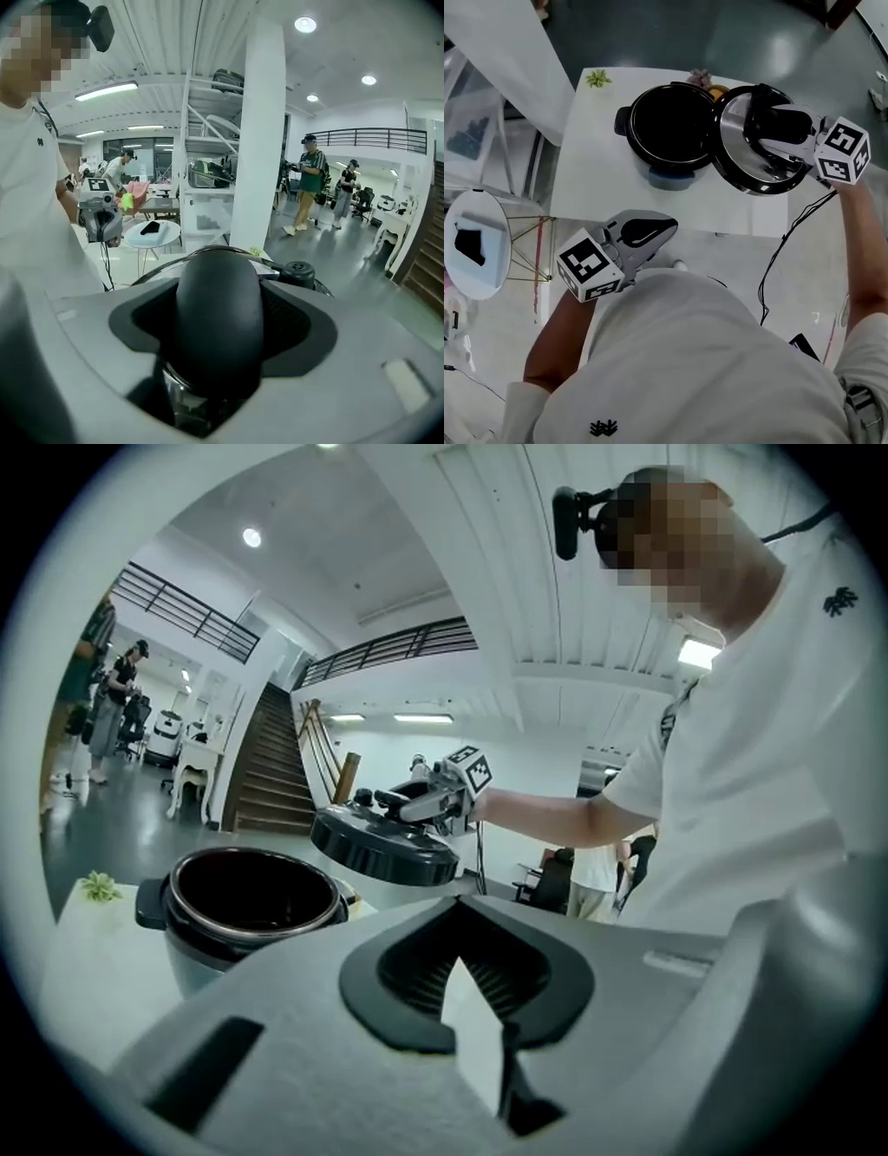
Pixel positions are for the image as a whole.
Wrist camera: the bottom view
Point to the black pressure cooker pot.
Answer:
[255, 898]

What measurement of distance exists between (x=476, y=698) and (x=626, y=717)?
2116 mm

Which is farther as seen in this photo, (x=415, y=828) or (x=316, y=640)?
(x=316, y=640)

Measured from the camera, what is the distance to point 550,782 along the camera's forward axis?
288.4 centimetres

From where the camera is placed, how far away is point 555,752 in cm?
291.8

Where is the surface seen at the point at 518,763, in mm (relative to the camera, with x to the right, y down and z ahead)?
(1067, -528, 3116)

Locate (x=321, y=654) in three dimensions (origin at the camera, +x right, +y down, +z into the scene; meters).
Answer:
(-3.825, -4.280, 4.998)

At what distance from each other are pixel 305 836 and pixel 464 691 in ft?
9.960

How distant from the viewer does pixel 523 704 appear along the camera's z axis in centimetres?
271.3

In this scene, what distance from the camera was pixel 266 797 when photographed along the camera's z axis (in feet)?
7.589

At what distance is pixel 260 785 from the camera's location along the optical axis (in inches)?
91.32

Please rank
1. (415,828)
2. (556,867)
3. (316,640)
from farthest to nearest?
(316,640) → (556,867) → (415,828)

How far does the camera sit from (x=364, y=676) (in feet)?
10.758

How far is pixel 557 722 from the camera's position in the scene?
114.73 inches

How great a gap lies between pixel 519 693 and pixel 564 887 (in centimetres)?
235.5

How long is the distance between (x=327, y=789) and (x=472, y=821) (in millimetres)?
3319

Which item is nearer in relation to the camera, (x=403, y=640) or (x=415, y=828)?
(x=415, y=828)

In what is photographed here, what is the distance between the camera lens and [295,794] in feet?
9.058
